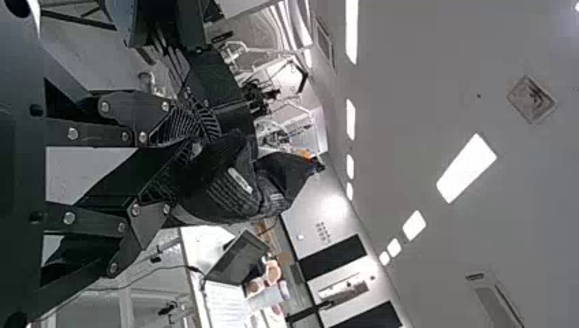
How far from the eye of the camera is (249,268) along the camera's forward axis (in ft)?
4.363

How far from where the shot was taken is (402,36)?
10.001 ft

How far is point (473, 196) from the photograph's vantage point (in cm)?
302.7

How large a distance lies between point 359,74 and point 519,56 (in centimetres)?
287.6

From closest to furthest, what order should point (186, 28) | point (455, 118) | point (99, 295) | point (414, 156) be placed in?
1. point (186, 28)
2. point (99, 295)
3. point (455, 118)
4. point (414, 156)

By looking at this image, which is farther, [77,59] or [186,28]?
[77,59]

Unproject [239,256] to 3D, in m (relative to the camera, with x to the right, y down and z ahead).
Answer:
(-0.216, 0.372, 1.175)

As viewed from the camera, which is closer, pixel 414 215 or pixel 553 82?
pixel 553 82

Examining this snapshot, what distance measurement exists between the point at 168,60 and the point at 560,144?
240.5 cm

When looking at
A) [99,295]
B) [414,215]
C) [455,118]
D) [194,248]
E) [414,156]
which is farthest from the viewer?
[414,215]

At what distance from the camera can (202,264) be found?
1.108m

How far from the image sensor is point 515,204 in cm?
246.2

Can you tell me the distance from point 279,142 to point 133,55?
2.222 m

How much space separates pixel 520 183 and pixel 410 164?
74.91 inches

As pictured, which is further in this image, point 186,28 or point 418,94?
point 418,94

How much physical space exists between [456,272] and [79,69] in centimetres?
501.0

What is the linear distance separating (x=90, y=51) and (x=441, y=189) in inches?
153.17

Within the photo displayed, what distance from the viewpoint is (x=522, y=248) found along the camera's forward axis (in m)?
2.617

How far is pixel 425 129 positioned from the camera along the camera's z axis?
11.190ft

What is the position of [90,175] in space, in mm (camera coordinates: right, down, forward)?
(-1322, 84, 1913)

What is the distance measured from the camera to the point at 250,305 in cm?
142.4

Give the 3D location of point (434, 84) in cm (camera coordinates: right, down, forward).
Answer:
(135.8, -75.9, 284.8)

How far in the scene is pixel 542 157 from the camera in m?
2.011
